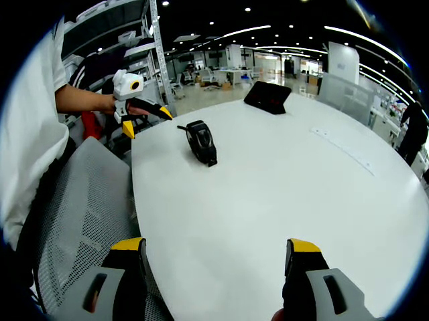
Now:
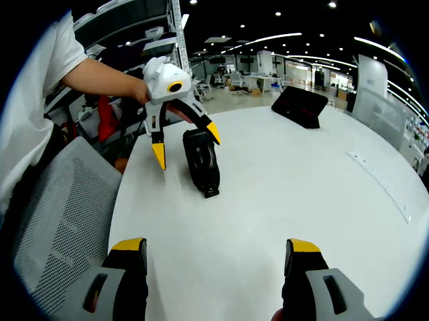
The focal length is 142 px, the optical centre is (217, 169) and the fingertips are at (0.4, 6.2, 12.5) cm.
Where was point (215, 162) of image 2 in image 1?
[212, 142]
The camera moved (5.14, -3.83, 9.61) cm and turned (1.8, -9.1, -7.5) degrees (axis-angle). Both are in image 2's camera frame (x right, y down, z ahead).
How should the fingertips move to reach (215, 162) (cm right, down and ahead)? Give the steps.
In image 1: (212, 142)
Lens distortion: small
Without the rotation = (212, 142) rotated by (-1.8, 9.1, 7.5) degrees = (238, 147)
Disparity in x = 238 - 215 = 23 px
Pixels from centre = 238 - 217 = 21 px
Depth = (focal length * move right - pixels from centre * move ahead) / disparity = (142 * 5.14 - 21 * 9.61) / 23 = (729.88 - 201.81) / 23 = 528.07 / 23 = 23.0 cm
Right of the camera = (x - centre x) * depth / focal length = (215 - 217) * 23.0 / 142 = -0.3 cm
Down from the camera = (y - centre y) * depth / focal length = (162 - 169) * 23.0 / 142 = -1.1 cm
Offset = (right, down, depth) - fingertips = (-0.3, -1.1, 23.0) - (0.4, 6.2, 12.5) = (-0.7, -7.3, 10.5) cm
Would the fingertips close on that exact spot? no
